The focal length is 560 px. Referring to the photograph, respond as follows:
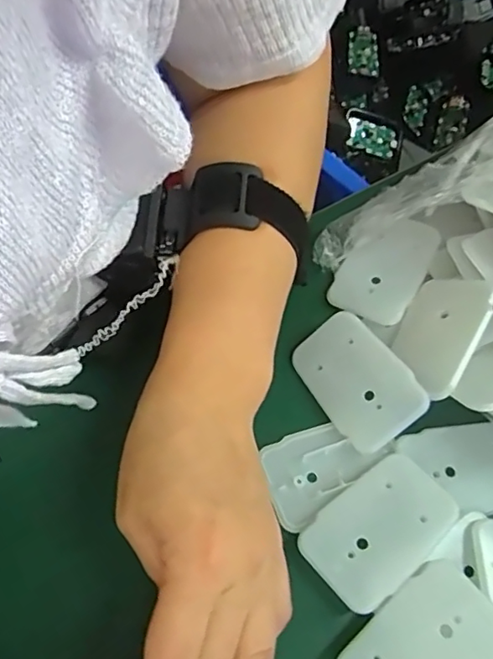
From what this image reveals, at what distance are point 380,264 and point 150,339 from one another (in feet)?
0.45

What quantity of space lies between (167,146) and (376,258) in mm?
180

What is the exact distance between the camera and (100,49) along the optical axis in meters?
0.16

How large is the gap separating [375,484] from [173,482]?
107mm

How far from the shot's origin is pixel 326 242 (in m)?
0.32

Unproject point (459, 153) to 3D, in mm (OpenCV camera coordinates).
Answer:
(114, -94, 308)

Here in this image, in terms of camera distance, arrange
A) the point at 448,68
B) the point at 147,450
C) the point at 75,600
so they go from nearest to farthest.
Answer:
1. the point at 147,450
2. the point at 75,600
3. the point at 448,68

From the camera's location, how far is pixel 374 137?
60.1 cm

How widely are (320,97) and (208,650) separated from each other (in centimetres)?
26.0

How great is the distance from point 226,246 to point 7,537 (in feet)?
0.56

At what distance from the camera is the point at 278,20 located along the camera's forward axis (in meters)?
0.25

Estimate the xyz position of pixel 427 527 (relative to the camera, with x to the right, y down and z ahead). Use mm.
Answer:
(80, 88, 248)

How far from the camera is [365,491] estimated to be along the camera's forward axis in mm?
260

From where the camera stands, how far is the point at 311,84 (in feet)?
0.96

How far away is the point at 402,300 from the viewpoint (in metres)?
0.31

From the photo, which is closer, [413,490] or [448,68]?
[413,490]

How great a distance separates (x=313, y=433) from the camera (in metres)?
0.28

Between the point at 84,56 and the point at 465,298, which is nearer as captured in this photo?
the point at 84,56

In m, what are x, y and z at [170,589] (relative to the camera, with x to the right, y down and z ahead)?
(-0.027, 0.091, 0.193)

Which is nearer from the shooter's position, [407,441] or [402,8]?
[407,441]

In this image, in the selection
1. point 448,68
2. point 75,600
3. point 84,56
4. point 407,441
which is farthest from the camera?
point 448,68

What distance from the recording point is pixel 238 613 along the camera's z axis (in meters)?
0.20

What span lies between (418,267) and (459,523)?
14.0 cm
